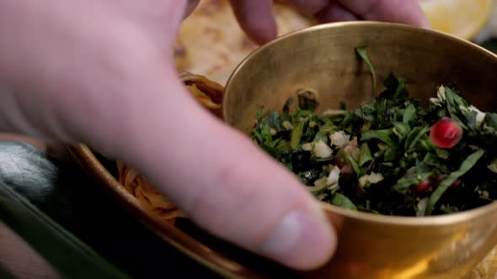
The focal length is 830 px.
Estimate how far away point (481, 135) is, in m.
0.23
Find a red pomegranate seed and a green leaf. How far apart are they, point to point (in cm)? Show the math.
Red pomegranate seed: at (446, 133), depth ≈ 22.7 cm
Green leaf: at (452, 179), depth ≈ 21.9 cm
Difference across the image ≈ 1.2 cm
Depth difference = 22.7 − 21.9 = 0.8 cm
Distance = √(difference across the image² + depth difference²) = √(1.2² + 0.8²) = 1.4 cm
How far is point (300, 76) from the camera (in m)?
0.27
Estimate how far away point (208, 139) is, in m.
0.17
